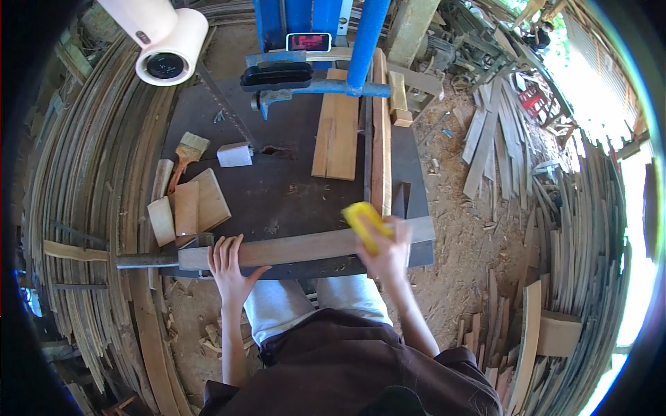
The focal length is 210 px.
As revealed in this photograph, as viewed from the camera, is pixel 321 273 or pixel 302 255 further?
pixel 321 273

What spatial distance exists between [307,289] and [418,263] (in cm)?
39.0

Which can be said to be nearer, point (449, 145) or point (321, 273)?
point (321, 273)

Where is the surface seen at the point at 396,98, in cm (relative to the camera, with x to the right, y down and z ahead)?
(18.4, -34.4, 56.5)

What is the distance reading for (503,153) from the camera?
1554mm

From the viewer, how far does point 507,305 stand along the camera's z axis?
1.188m

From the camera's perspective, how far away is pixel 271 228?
48.6 centimetres

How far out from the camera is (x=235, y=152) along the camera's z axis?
47.8 cm

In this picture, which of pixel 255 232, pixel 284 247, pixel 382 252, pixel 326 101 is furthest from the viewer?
pixel 326 101

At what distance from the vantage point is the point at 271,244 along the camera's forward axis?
16.41 inches

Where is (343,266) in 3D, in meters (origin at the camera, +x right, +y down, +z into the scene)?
(0.018, 0.128, 0.488)

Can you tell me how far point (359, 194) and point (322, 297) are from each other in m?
0.283

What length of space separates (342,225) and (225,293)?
31.0 centimetres

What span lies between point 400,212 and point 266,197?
337mm

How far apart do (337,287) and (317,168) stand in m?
0.294

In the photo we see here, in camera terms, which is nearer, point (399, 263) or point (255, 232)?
point (399, 263)

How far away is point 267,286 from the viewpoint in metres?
0.479

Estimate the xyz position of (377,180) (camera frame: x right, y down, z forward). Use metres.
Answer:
(0.097, -0.073, 0.490)

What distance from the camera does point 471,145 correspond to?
1.500m

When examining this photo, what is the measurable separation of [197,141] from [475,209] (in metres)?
1.792

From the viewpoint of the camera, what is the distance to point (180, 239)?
42.4 centimetres

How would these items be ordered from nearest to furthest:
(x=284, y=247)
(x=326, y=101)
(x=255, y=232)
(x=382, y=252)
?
(x=382, y=252) → (x=284, y=247) → (x=255, y=232) → (x=326, y=101)

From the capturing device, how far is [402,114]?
0.558 meters
